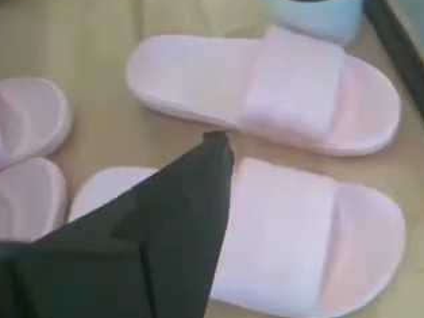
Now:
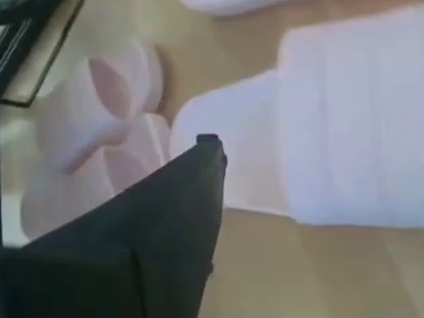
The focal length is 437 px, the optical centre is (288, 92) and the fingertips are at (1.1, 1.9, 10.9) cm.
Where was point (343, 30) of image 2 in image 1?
[285, 175]
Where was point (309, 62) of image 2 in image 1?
[260, 187]
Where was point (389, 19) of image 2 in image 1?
[313, 180]
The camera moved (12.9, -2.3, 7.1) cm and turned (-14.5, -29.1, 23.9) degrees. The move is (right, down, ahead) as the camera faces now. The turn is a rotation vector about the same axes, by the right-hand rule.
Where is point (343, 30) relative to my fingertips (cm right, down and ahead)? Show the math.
Match in image 1: (285, 175)
Lens distortion: small
Corrected for the turn = (285, 175) rotated by (14.5, 29.1, -23.9) degrees = (536, 10)
Parallax in x = 536 − 343 = 193 px
Pixels from centre = 536 − 288 = 248 px
Depth = (focal length × move right − pixels from centre × move ahead) / parallax = (437 × 12.9 − 248 × 7.1) / 193 = (5637.3 − 1760.8) / 193 = 3876.5 / 193 = 20.1 cm
Right of the camera = (x − centre x) × depth / focal length = (343 − 288) × 20.1 / 437 = 2.5 cm
Down from the camera = (y − centre y) × depth / focal length = (30 − 92) × 20.1 / 437 = -2.9 cm
From the fingertips = (right, down, depth) − fingertips = (2.5, -2.9, 20.1) − (1.1, 1.9, 10.9) = (1.4, -4.8, 9.2) cm
If I closed now, would that point be between the fingertips? no
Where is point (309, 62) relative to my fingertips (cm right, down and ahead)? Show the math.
Match in image 1: (260, 187)
Lens distortion: small
Corrected for the turn = (260, 187) rotated by (14.5, 29.1, -23.9) degrees = (511, 34)
Parallax in x = 511 − 309 = 202 px
Pixels from centre = 511 − 288 = 223 px
Depth = (focal length × move right − pixels from centre × move ahead) / parallax = (437 × 12.9 − 223 × 7.1) / 202 = (5637.3 − 1583.3) / 202 = 4054 / 202 = 20.1 cm
Right of the camera = (x − centre x) × depth / focal length = (309 − 288) × 20.1 / 437 = 1.0 cm
Down from the camera = (y − centre y) × depth / focal length = (62 − 92) × 20.1 / 437 = -1.4 cm
From the fingertips = (right, down, depth) − fingertips = (1.0, -1.4, 20.1) − (1.1, 1.9, 10.9) = (-0.1, -3.3, 9.2) cm
If I closed now, would that point be between the fingertips? no
